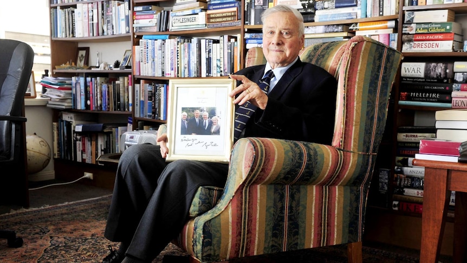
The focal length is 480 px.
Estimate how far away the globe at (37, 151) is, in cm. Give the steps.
Opposite edges: (35, 132), (37, 173)
Physical size ~ 30.7 cm
Size in pixels = sqrt((37 - 35)**2 + (173 - 132)**2) = 41 px
Distance from the camera = focal length * physical size / size in pixels = 480 * 30.7 / 41 = 359.4 cm
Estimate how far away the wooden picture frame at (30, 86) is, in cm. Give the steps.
Opposite edges: (32, 70), (32, 98)
Physical size ~ 21.6 cm
Size in pixels = 98 - 70 = 28 px
Distance from the camera = focal length * physical size / size in pixels = 480 * 21.6 / 28 = 370.3 cm
